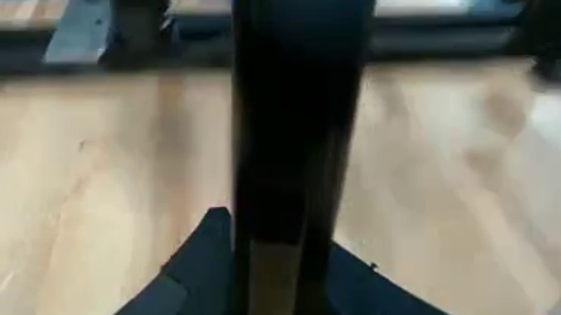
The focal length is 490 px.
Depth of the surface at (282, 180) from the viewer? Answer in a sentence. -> From where the picture was taken, the surface at (282, 180) is about 6.4 cm away.
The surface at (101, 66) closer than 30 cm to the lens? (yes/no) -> no
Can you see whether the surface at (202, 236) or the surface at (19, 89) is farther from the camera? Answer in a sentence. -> In terms of distance to the camera, between the surface at (202, 236) and the surface at (19, 89) the larger belongs to the surface at (19, 89).
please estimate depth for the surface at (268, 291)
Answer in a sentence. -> The z-distance from the camera to the surface at (268, 291) is 7.2 cm.
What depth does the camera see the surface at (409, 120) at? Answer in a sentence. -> Seen from the camera, the surface at (409, 120) lies at a depth of 39.7 cm.
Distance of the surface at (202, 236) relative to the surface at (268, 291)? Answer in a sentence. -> The surface at (202, 236) lies at a distance from the surface at (268, 291) of about 2.1 cm.
